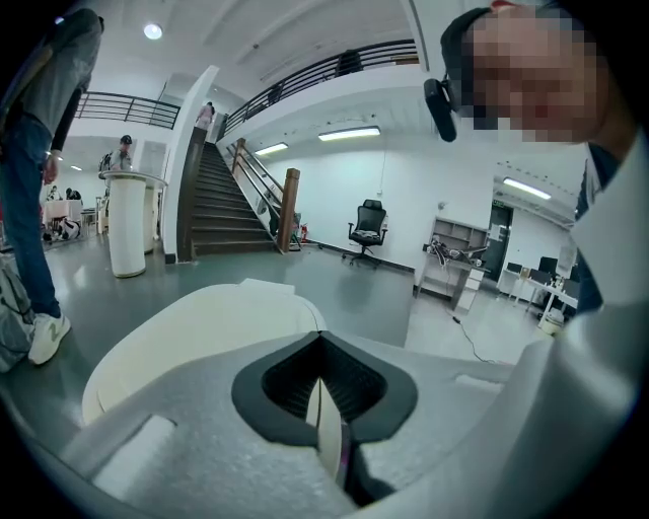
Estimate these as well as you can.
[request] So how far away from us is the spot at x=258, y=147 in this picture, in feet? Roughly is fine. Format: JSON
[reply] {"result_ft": 12}
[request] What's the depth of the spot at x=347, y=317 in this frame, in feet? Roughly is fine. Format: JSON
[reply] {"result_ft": 3}
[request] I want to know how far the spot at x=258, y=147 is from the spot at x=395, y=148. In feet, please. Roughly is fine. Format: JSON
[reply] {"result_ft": 12}
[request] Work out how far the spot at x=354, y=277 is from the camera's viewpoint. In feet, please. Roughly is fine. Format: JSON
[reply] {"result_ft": 6}
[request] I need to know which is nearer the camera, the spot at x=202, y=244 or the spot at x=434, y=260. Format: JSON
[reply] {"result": "spot at x=202, y=244"}
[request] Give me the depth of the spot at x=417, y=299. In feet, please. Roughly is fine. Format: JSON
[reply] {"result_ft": 7}
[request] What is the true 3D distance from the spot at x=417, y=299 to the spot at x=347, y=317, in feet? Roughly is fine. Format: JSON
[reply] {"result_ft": 5}
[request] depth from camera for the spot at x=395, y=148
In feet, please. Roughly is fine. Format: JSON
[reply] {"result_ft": 7}
